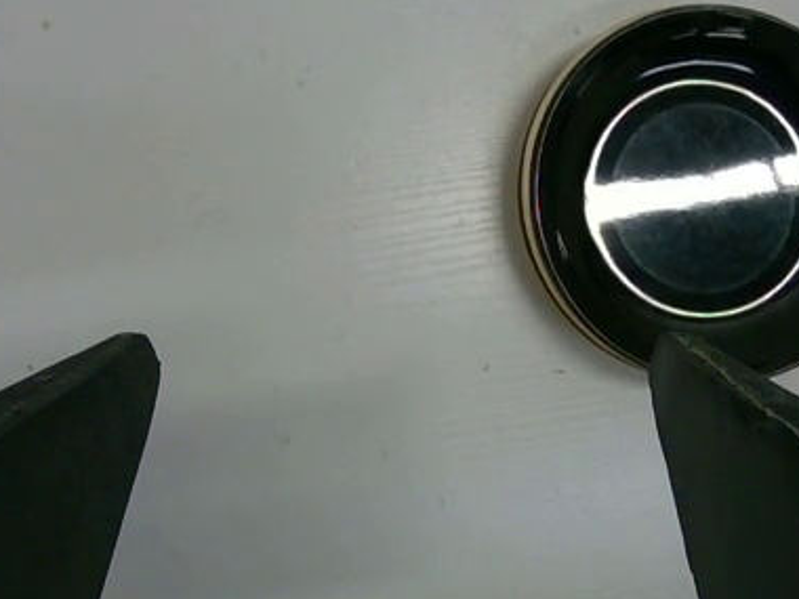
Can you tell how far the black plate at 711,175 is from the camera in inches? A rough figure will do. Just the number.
13
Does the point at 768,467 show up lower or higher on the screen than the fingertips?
lower
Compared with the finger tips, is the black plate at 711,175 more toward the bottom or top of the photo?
top
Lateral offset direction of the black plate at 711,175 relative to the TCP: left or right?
right
